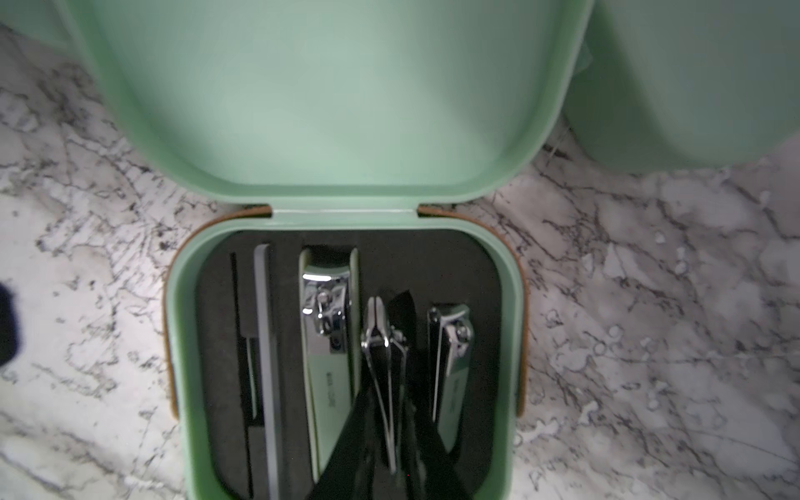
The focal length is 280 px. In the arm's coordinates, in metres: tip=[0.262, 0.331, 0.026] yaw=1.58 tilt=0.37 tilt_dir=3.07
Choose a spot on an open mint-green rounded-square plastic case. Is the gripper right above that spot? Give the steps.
Open mint-green rounded-square plastic case: pixel (181, 346)
Going straight down, the gripper lands at: (392, 403)
Gap right in the image ≈ -0.068 m
Gap up in the image ≈ 0.021 m
Image right, in the arm's axes = (cos(yaw), sin(yaw)) = (cos(1.58), sin(1.58)) = (-0.009, 1.000)
Image up, in the arm's axes = (-sin(yaw), cos(yaw)) = (-1.000, -0.009)
Move = gap right × image right + gap up × image up = -0.068 × (-0.009, 1.000) + 0.021 × (-1.000, -0.009) = (-0.020, -0.068) m
New position = tip + move = (0.262, 0.331) + (-0.020, -0.068) = (0.242, 0.263) m
Distance to move = √((-0.020)² + (-0.068)²) = 0.071 m
Lined up (within 0.02 m)? 0.071 ≥ 0.02, so no
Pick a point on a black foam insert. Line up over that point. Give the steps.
Black foam insert: pixel (389, 259)
Going straight down, the gripper lands at: (392, 403)
Gap right in the image ≈ -0.002 m
Gap up in the image ≈ 0.045 m
Image right, in the arm's axes = (cos(yaw), sin(yaw)) = (cos(1.58), sin(1.58)) = (-0.009, 1.000)
Image up, in the arm's axes = (-sin(yaw), cos(yaw)) = (-1.000, -0.009)
Move = gap right × image right + gap up × image up = -0.002 × (-0.009, 1.000) + 0.045 × (-1.000, -0.009) = (-0.045, -0.002) m
New position = tip + move = (0.262, 0.331) + (-0.045, -0.002) = (0.217, 0.329) m
Distance to move = √((-0.045)² + (-0.002)²) = 0.045 m
Lined up before the move (within 0.02 m)? 0.045 ≥ 0.02, so no
